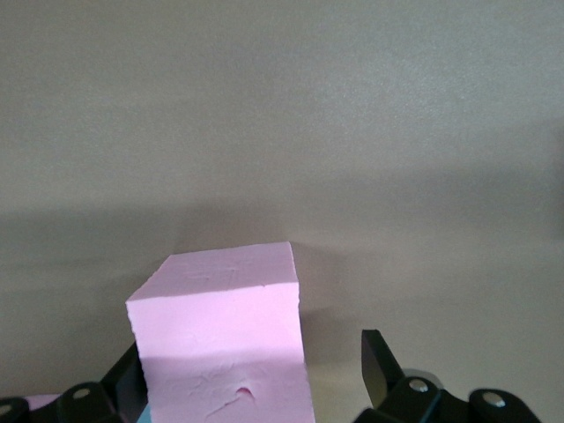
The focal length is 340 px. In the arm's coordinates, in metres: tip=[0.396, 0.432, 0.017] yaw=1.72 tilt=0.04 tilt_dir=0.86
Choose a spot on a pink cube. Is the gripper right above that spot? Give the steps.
Pink cube: at (225, 340)
Where the gripper would land: (261, 337)
Gap right in the image ≈ -0.011 m
Gap up in the image ≈ 0.021 m
Image right, in the arm's axes = (cos(yaw), sin(yaw)) = (cos(1.72), sin(1.72)) = (-0.149, 0.989)
Image up, in the arm's axes = (-sin(yaw), cos(yaw)) = (-0.989, -0.149)
Move = gap right × image right + gap up × image up = -0.011 × (-0.149, 0.989) + 0.021 × (-0.989, -0.149) = (-0.019, -0.014) m
Goal = tip + move = (0.396, 0.432) + (-0.019, -0.014) = (0.377, 0.418) m
Length of the move = √((-0.019)² + (-0.014)²) = 0.024 m
Lined up (within 0.02 m)? 0.024 ≥ 0.02, so no
